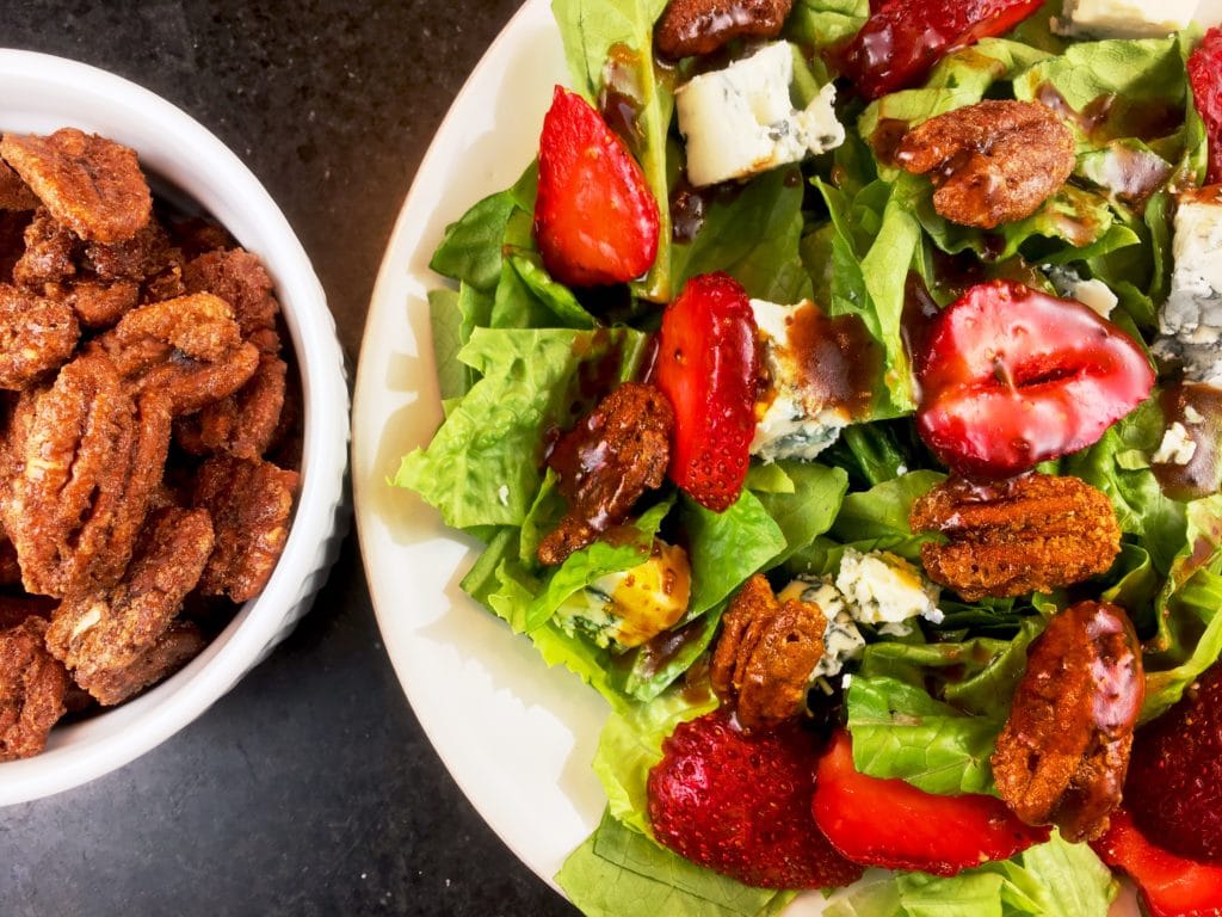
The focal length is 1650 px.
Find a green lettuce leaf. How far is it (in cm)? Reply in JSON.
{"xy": [507, 420], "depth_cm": 26.9}
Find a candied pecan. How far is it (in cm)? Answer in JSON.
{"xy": [1073, 721], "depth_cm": 25.7}
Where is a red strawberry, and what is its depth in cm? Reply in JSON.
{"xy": [710, 386], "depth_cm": 25.7}
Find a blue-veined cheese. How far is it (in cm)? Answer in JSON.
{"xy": [752, 118], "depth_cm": 26.8}
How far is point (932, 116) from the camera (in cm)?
27.3
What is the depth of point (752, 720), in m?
0.275
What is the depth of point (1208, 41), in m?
0.280
